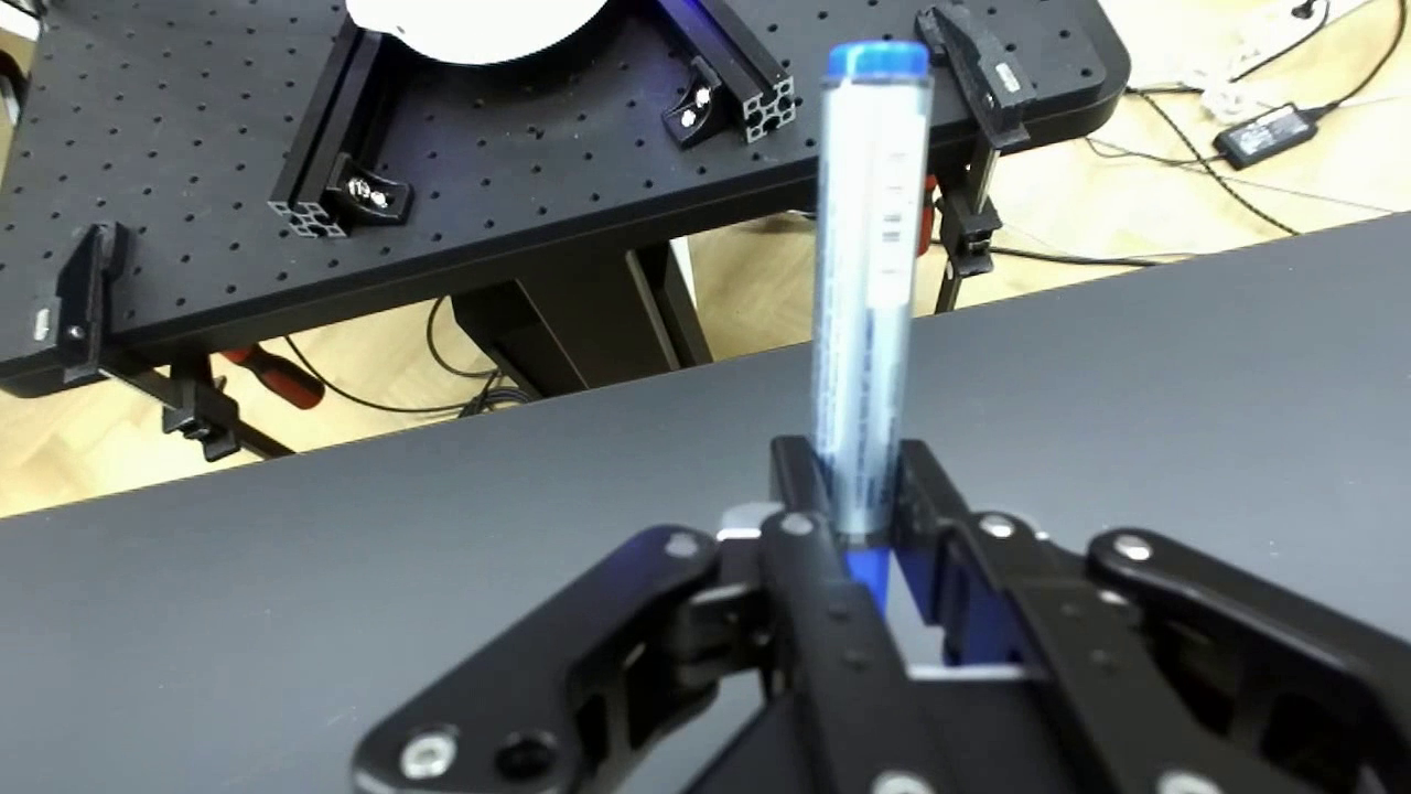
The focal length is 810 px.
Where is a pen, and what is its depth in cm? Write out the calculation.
Location: (871, 254)
Edge pixels: (814, 318), (910, 327)
Apparent span = sqrt((910 - 814)**2 + (327 - 318)**2) = 96 px
Real span ~ 1.7 cm
Distance from the camera = focal length * real span / apparent span = 810 * 1.7 / 96 = 14.3 cm
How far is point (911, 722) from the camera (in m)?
0.077
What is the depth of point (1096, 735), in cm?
7.7
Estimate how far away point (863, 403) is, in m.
0.151
